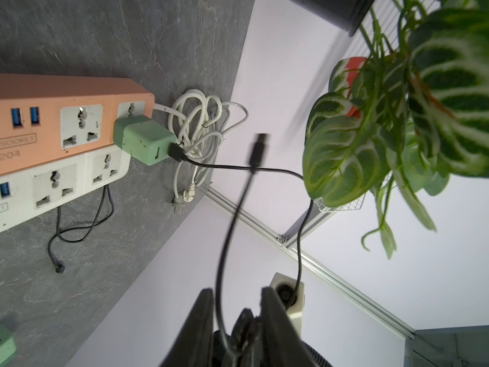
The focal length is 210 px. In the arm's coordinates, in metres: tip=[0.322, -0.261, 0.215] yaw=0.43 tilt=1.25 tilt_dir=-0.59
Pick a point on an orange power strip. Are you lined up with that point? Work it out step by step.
Orange power strip: at (32, 127)
Going straight down, the gripper lands: left of the picture
Offset right in the picture: about 0.005 m
Offset up in the picture: about -0.027 m
Picture right, in the arm's axes = (cos(yaw), sin(yaw)) = (cos(0.43), sin(0.43)) = (0.909, 0.417)
Picture up, in the arm's axes = (-sin(yaw), cos(yaw)) = (-0.417, 0.909)
Move = offset right * picture right + offset up * picture up = 0.005 * (0.909, 0.417) + (-0.027) * (-0.417, 0.909) = (0.016, -0.022) m
Target = tip + move = (0.322, -0.261) + (0.016, -0.022) = (0.338, -0.283) m
Distance to move = sqrt(0.016^2 + (-0.022)^2) = 0.027 m
Lined up (within 0.02 m)? 0.027 >= 0.02, so no
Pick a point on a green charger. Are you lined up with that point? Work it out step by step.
Green charger: at (145, 139)
Going straight down, the gripper lands: left of the picture
Offset right in the picture: about 0.043 m
Offset up in the picture: about -0.080 m
Picture right, in the arm's axes = (cos(yaw), sin(yaw)) = (cos(0.43), sin(0.43)) = (0.909, 0.417)
Picture up, in the arm's axes = (-sin(yaw), cos(yaw)) = (-0.417, 0.909)
Move = offset right * picture right + offset up * picture up = 0.043 * (0.909, 0.417) + (-0.080) * (-0.417, 0.909) = (0.072, -0.055) m
Target = tip + move = (0.322, -0.261) + (0.072, -0.055) = (0.394, -0.316) m
Distance to move = sqrt(0.072^2 + (-0.055)^2) = 0.091 m
Lined up (within 0.02 m)? 0.091 >= 0.02, so no
